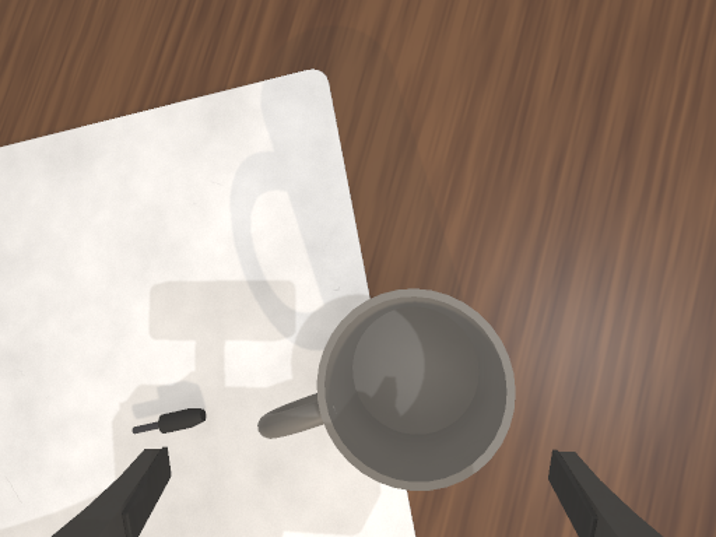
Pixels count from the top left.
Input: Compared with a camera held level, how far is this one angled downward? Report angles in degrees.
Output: approx. 79°
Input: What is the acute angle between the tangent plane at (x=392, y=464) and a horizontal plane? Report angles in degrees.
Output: approx. 90°
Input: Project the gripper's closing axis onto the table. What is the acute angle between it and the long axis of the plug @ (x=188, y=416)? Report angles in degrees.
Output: approx. 13°
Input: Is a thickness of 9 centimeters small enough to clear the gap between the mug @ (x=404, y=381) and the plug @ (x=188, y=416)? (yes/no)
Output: no
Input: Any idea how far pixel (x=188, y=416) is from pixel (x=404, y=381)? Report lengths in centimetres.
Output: approx. 12 centimeters
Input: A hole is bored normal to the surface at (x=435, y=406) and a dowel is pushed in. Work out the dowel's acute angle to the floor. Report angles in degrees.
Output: approx. 90°
